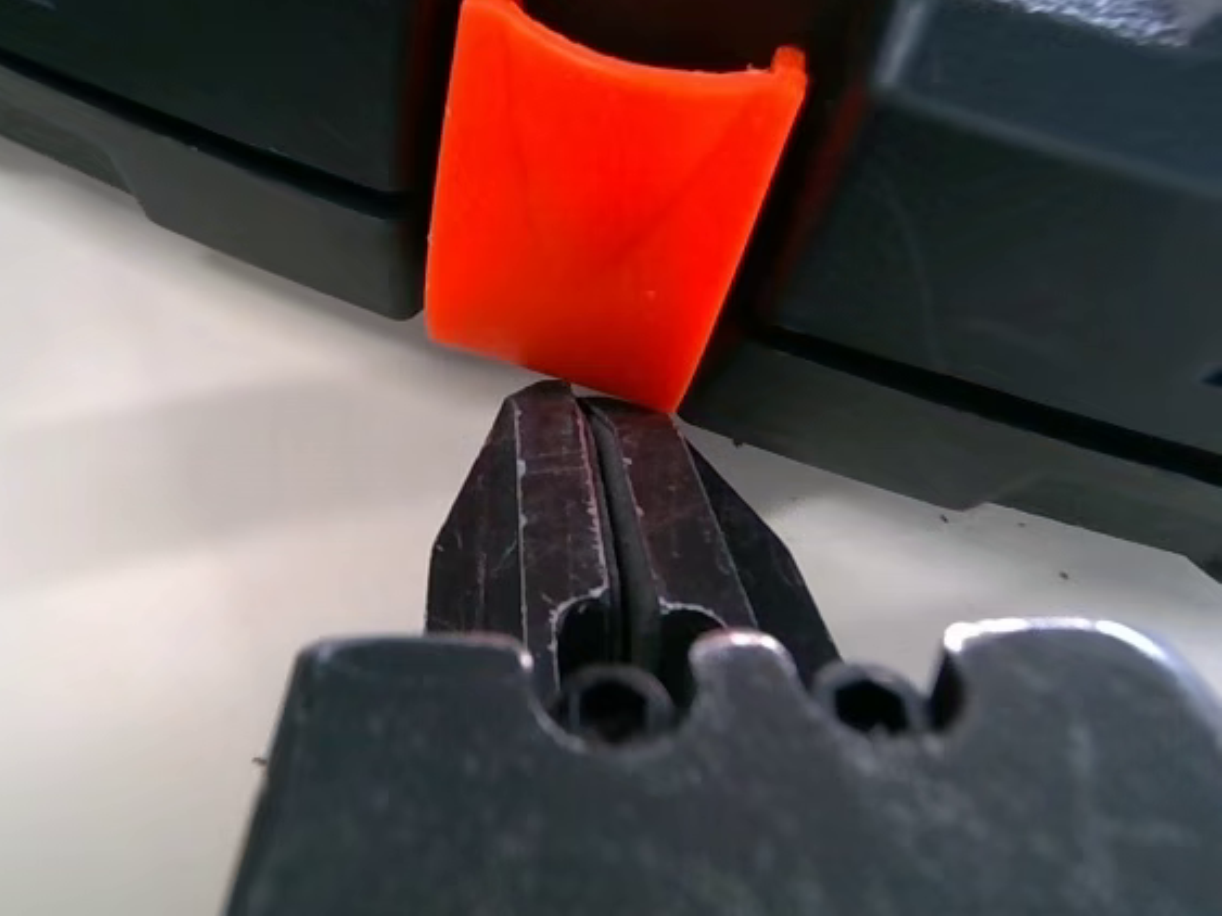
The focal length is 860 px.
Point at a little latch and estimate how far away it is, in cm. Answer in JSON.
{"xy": [608, 202], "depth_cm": 7.0}
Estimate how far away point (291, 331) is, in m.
0.113
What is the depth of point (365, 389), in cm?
11.0
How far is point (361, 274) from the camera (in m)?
0.099
